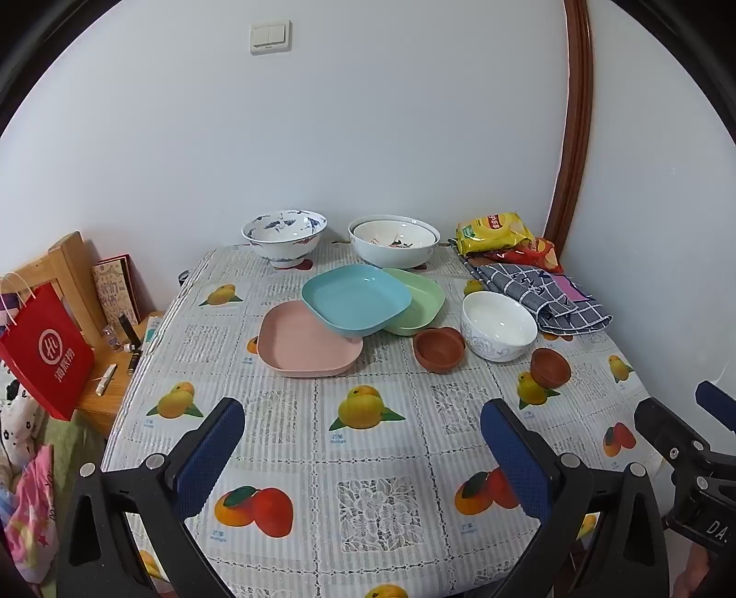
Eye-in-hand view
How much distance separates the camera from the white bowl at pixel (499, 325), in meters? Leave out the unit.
0.419
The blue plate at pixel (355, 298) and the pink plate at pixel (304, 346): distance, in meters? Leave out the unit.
0.107
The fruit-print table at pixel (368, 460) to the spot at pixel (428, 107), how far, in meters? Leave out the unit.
0.696
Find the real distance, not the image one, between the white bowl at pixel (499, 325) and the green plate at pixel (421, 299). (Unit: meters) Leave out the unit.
0.144
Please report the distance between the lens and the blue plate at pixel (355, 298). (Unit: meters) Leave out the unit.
0.429
